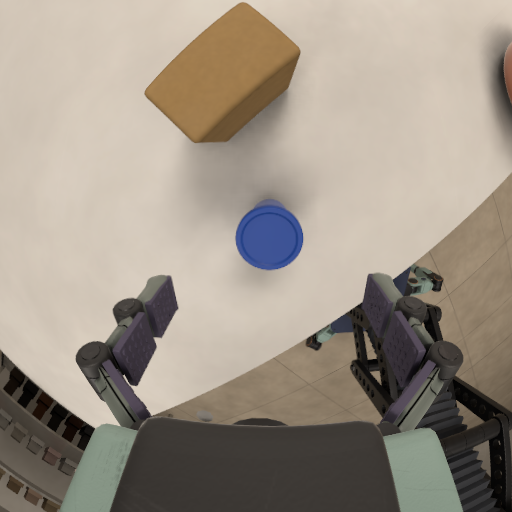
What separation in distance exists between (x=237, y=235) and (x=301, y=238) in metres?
0.060

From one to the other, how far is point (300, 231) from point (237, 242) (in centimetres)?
6.0

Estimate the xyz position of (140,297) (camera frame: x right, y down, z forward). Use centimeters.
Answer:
(-5.6, 2.0, 11.6)

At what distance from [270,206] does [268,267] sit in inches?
2.40

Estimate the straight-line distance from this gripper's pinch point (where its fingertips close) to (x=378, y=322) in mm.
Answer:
60

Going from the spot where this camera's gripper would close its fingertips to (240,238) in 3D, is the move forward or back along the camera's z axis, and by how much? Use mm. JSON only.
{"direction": "forward", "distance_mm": 104}

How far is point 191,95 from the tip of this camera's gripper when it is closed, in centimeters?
13.7

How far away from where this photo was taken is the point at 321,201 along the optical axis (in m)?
0.302

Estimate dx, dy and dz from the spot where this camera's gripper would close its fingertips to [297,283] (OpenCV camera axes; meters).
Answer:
(0.050, 0.018, 0.214)

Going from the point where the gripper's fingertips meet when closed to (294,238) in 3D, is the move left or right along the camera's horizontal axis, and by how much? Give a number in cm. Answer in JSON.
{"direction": "right", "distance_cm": 2.9}

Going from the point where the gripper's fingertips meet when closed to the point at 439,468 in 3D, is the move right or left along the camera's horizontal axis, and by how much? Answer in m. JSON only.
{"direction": "right", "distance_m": 0.028}

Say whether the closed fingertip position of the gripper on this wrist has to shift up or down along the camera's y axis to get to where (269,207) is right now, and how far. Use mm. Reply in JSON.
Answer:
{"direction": "up", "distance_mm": 63}

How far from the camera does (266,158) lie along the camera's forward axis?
28.4cm

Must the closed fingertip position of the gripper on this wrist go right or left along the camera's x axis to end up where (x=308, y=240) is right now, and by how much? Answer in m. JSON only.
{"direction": "right", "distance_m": 0.060}

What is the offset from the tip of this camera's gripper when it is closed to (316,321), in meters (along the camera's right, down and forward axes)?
(0.086, 0.081, 0.242)

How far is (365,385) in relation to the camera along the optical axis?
631 millimetres

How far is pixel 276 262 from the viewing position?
0.830 feet

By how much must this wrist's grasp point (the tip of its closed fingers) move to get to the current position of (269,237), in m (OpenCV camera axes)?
(0.005, -0.037, 0.104)

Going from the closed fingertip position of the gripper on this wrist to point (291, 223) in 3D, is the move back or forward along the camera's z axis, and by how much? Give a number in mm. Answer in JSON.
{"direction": "forward", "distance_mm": 96}

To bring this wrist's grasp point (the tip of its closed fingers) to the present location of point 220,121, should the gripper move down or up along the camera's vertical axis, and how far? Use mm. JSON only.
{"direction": "up", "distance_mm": 110}
